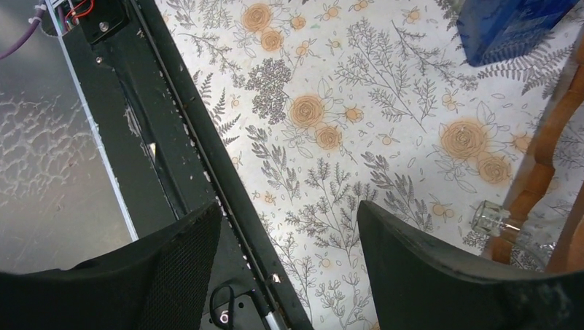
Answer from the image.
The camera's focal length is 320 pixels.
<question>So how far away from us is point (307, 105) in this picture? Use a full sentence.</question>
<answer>Seen from the camera, point (307, 105) lies at a depth of 14.7 inches.</answer>
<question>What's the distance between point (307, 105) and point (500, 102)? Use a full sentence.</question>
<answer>The distance separating point (307, 105) and point (500, 102) is roughly 8.0 inches.</answer>
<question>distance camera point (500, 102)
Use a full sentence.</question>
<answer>Point (500, 102) is at a depth of 12.8 inches.</answer>
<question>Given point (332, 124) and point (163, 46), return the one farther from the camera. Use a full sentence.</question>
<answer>From the camera's viewpoint, the farther of point (332, 124) and point (163, 46) is point (163, 46).</answer>
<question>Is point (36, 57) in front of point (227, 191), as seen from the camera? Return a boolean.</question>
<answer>false</answer>
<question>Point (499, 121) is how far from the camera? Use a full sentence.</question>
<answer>Point (499, 121) has a depth from the camera of 12.7 inches.</answer>
